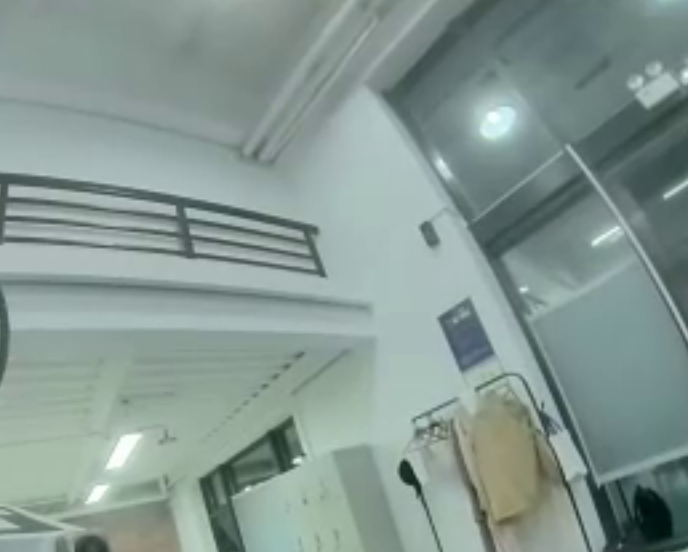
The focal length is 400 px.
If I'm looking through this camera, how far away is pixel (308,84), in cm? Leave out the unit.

424.7

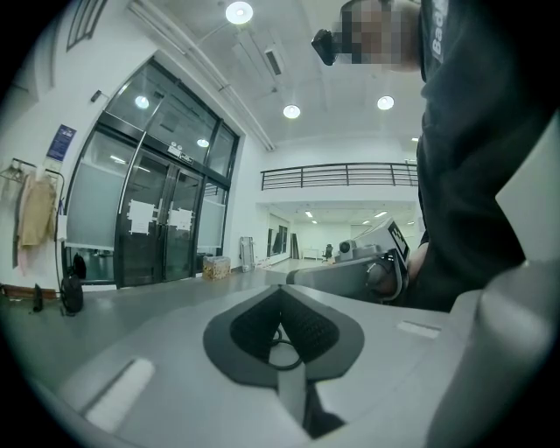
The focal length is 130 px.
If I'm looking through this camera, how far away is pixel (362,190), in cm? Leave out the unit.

334.1

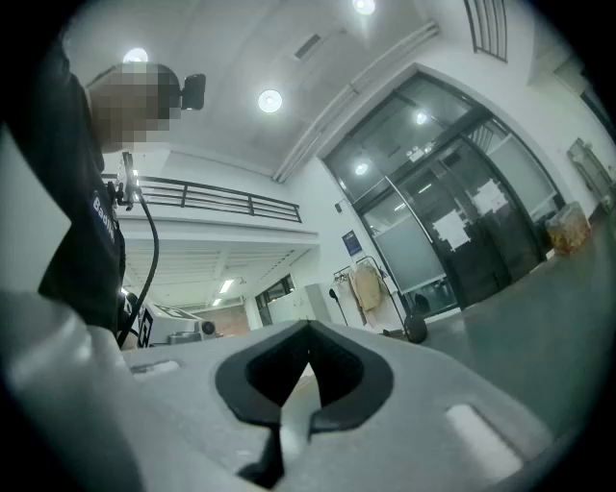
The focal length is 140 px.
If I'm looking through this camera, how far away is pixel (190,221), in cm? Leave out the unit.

173.4

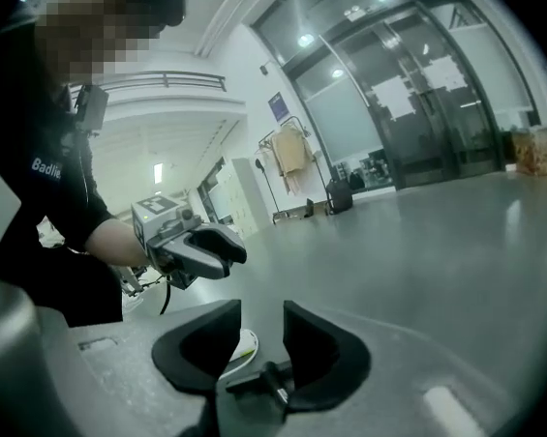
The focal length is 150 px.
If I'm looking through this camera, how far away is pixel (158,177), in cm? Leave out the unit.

338.8

